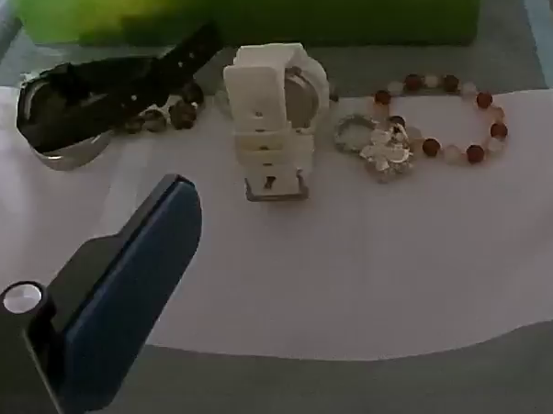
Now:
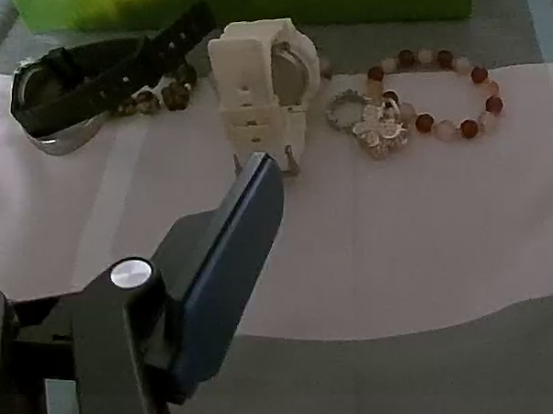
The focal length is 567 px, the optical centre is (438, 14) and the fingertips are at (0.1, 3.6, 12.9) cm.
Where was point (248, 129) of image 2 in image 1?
[260, 153]
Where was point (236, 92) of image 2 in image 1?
[250, 117]
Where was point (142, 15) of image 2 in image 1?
[147, 31]
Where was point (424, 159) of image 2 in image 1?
[431, 182]
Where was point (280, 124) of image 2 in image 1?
[292, 148]
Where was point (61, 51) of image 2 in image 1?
[67, 67]
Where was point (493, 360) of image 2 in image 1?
[498, 380]
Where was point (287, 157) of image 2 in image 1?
[298, 181]
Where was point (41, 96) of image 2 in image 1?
[46, 111]
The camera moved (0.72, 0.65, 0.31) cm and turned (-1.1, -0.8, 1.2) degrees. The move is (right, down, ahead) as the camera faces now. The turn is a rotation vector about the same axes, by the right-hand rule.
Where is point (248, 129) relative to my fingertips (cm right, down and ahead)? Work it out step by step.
In image 1: (260, 153)
Lens distortion: noticeable, but triangulation still works here
With the camera's turn undone = (260, 153) rotated by (1.1, 0.8, -1.2) degrees = (272, 145)
Disparity in x = 272 - 248 = 24 px
Pixels from centre = 272 - 438 = -166 px
Depth = (focal length * move right - pixels from centre * move ahead) / disparity = (567 * 0.72 - (-166) * 0.31) / 24 = (408.24 - (-51.46)) / 24 = 459.7 / 24 = 19.2 cm
Right of the camera ≈ -6.8 cm
Down from the camera ≈ 4.1 cm
Offset = (right, down, depth) - fingertips = (-6.8, 4.1, 19.2) - (0.1, 3.6, 12.9) = (-6.9, 0.5, 6.3) cm
Between the fingers? no
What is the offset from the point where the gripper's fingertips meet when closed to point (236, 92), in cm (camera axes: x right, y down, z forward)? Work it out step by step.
In image 1: (250, 117)
Lens distortion: noticeable, but triangulation still works here
With the camera's turn undone = (250, 117) rotated by (1.1, 0.8, -1.2) degrees = (261, 109)
Disparity in x = 261 - 236 = 25 px
Pixels from centre = 261 - 438 = -177 px
Depth = (focal length * move right - pixels from centre * move ahead) / disparity = (567 * 0.72 - (-177) * 0.31) / 25 = (408.24 - (-54.87)) / 25 = 463.11 / 25 = 18.5 cm
Right of the camera ≈ -6.9 cm
Down from the camera ≈ 2.7 cm
Offset = (right, down, depth) - fingertips = (-6.9, 2.7, 18.5) - (0.1, 3.6, 12.9) = (-7.0, -0.9, 5.6) cm
Between the fingers? no
